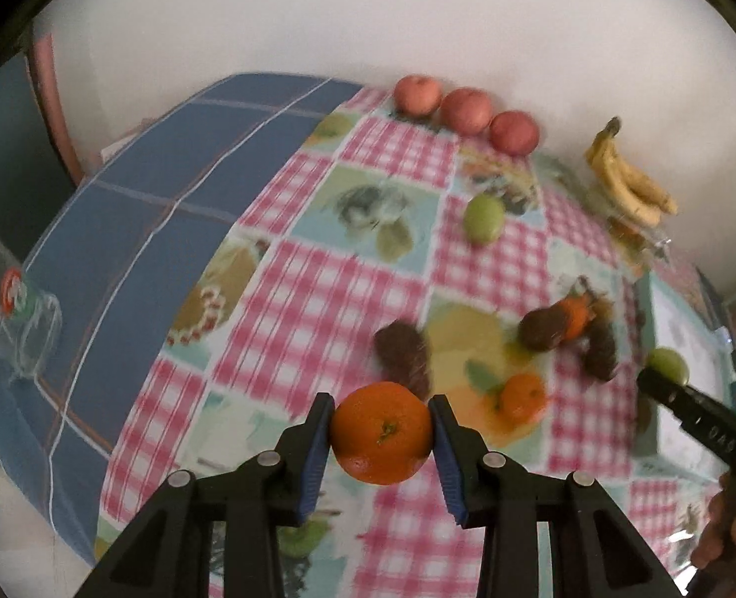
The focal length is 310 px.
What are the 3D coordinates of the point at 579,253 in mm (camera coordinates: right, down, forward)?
(242, -56, 287)

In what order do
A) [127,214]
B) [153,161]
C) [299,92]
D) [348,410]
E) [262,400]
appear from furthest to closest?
[299,92], [153,161], [127,214], [262,400], [348,410]

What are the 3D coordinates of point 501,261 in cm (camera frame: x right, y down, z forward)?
(12.2, -3.6, 26.1)

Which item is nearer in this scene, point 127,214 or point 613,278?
point 127,214

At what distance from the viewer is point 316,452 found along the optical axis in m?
0.081

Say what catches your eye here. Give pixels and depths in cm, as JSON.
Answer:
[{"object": "orange", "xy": [380, 433], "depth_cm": 8.9}]

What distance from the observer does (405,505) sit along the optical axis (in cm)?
15.0

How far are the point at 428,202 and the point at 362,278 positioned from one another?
117mm

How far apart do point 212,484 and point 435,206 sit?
0.282 metres

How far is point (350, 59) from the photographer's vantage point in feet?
1.335

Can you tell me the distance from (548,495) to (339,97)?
0.505 meters

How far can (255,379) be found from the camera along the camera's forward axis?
178 mm

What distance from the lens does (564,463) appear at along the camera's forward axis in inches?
6.77

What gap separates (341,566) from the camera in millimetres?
123

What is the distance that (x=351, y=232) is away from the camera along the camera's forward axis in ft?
0.822

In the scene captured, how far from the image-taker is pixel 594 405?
0.656ft

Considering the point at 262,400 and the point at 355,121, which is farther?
the point at 355,121

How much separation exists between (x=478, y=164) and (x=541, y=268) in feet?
0.516
